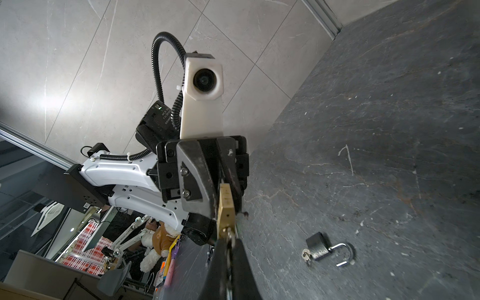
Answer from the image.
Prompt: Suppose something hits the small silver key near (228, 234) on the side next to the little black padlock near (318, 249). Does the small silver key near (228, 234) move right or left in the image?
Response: left

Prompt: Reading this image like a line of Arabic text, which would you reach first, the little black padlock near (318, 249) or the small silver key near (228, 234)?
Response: the little black padlock

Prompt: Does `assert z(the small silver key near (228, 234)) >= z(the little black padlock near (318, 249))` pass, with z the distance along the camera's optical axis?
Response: no

